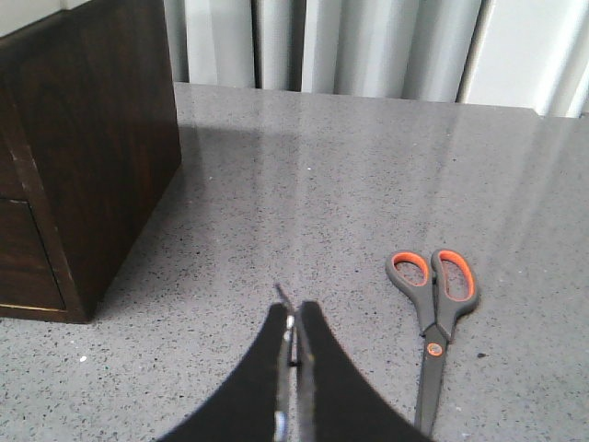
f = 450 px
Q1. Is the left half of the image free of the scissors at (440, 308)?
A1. yes

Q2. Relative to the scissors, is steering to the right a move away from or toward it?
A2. toward

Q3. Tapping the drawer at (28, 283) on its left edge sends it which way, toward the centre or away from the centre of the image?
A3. toward the centre

